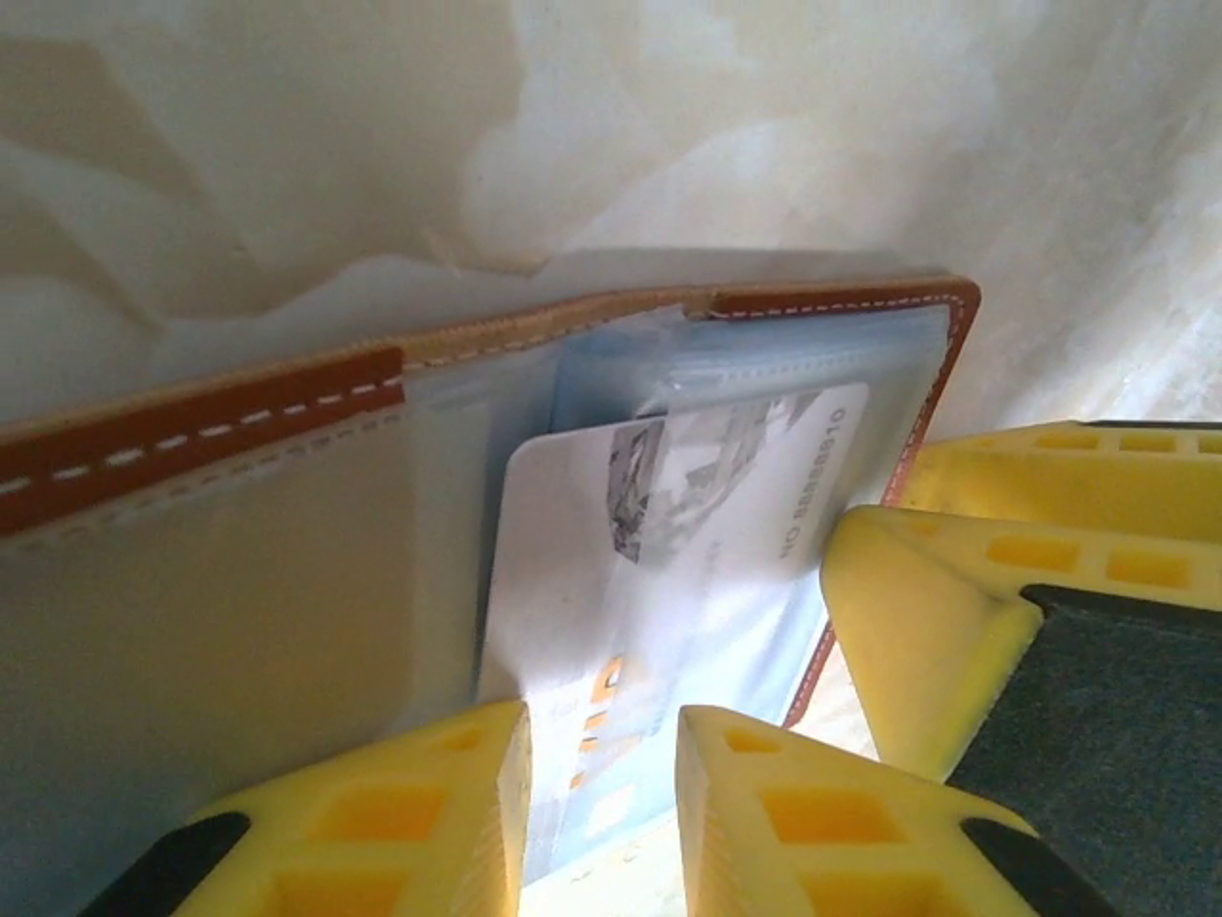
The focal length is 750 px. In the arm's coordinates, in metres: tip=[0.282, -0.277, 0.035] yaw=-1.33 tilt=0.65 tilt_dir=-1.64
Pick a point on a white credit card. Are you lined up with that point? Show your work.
White credit card: at (659, 543)
Going straight down, the gripper lands at: (575, 702)
Error right in the image ~ 0.012 m
Error up in the image ~ 0.022 m
Image right, in the arm's axes = (cos(yaw), sin(yaw)) = (cos(-1.33), sin(-1.33)) = (0.238, -0.971)
Image up, in the arm's axes = (-sin(yaw), cos(yaw)) = (0.971, 0.238)
Move = error right * image right + error up * image up = 0.012 * (0.238, -0.971) + 0.022 * (0.971, 0.238) = (0.024, -0.006) m
Goal = tip + move = (0.282, -0.277) + (0.024, -0.006) = (0.306, -0.283) m
Length of the move = sqrt(0.024**2 + (-0.006)**2) = 0.025 m
Lined up (within 0.02 m)? 0.025 >= 0.02, so no
